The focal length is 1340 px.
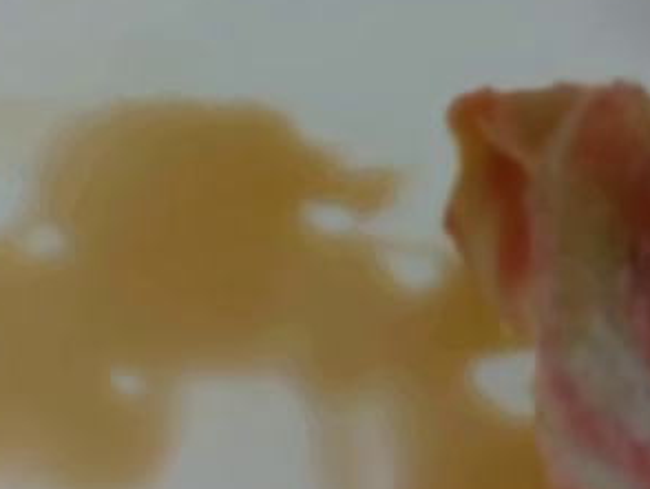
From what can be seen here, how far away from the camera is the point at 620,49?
209mm

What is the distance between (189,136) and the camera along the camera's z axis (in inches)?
8.42

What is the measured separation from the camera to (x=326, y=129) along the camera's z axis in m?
0.212

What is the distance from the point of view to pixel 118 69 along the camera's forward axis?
0.216m

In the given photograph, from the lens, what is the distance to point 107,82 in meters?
0.216

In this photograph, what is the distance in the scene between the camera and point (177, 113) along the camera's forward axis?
8.44 inches

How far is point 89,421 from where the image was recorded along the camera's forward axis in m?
0.209

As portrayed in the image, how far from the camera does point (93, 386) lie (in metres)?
0.210

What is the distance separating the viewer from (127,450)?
20.8 cm
